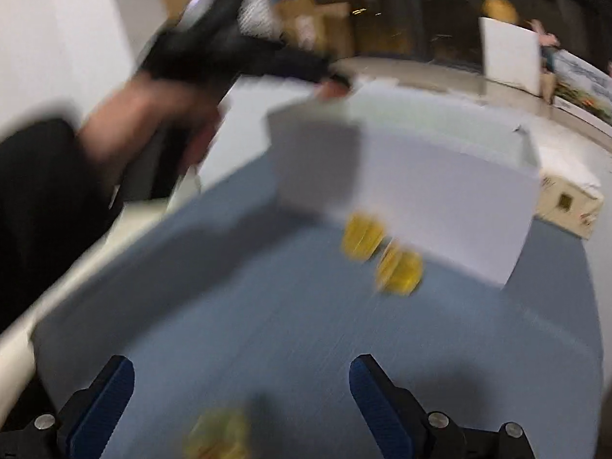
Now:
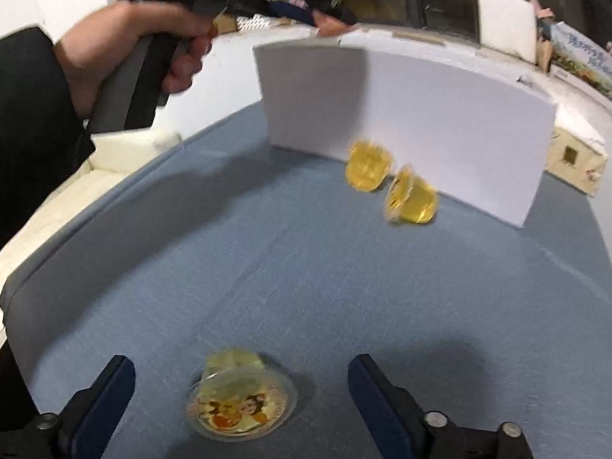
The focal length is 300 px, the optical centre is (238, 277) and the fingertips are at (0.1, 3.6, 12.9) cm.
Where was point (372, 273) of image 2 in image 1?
[360, 336]
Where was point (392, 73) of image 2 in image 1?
[384, 150]
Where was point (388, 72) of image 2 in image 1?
[380, 149]
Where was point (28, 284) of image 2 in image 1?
[59, 329]
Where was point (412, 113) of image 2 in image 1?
[403, 187]
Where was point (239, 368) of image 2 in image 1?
[245, 416]
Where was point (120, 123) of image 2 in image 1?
[145, 194]
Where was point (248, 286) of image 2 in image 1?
[253, 347]
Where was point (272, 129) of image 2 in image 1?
[280, 188]
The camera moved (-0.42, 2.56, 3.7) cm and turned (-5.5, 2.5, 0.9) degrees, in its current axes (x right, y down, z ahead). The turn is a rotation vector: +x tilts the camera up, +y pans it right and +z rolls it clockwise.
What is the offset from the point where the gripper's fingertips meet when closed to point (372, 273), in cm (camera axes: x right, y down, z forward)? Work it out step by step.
Same point in image 1: (360, 336)
Lens distortion: too large to triangulate
Depth by eye ≈ 17.7 cm
Right of the camera ≈ 8.5 cm
Down from the camera ≈ -0.2 cm
Offset = (right, down, depth) - fingertips = (8.5, -0.2, 17.7) - (0.1, 3.6, 12.9) = (8.4, -3.8, 4.8) cm
Between the fingers? no
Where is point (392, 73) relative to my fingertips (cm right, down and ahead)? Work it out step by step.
Same point in image 1: (384, 150)
Lens distortion: too large to triangulate
Depth by eye ≈ 16.9 cm
Right of the camera ≈ 12.0 cm
Down from the camera ≈ -15.8 cm
Offset = (right, down, depth) - fingertips = (12.0, -15.8, 16.9) - (0.1, 3.6, 12.9) = (11.9, -19.4, 4.0) cm
Between the fingers? no
